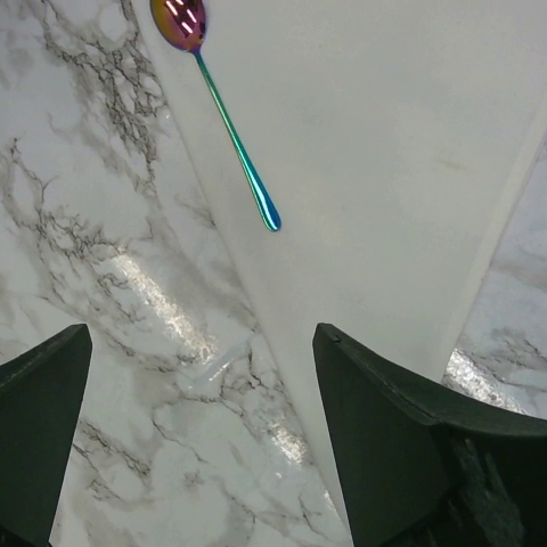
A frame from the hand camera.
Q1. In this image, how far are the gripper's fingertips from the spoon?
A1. 284 mm

